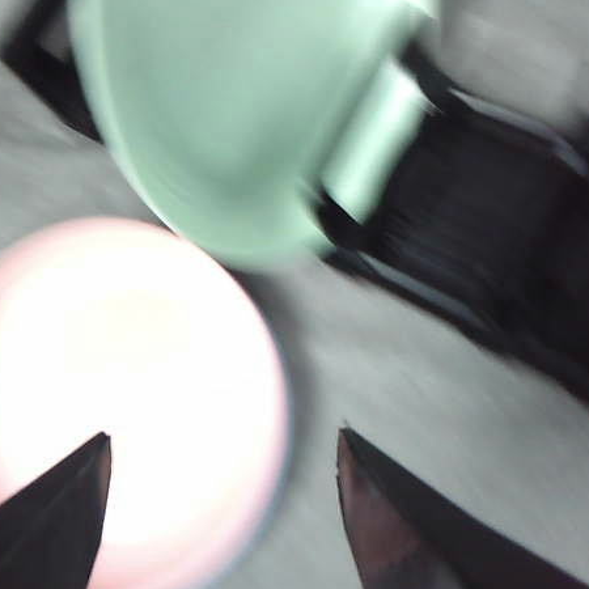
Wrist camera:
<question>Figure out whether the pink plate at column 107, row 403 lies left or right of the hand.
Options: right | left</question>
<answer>left</answer>
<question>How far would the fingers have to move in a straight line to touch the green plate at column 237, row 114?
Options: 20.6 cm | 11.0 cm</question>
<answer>20.6 cm</answer>
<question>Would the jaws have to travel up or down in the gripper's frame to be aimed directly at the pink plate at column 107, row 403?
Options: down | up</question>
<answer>down</answer>
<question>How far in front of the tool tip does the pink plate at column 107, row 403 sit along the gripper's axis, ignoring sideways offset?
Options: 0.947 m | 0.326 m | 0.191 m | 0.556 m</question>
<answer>0.191 m</answer>
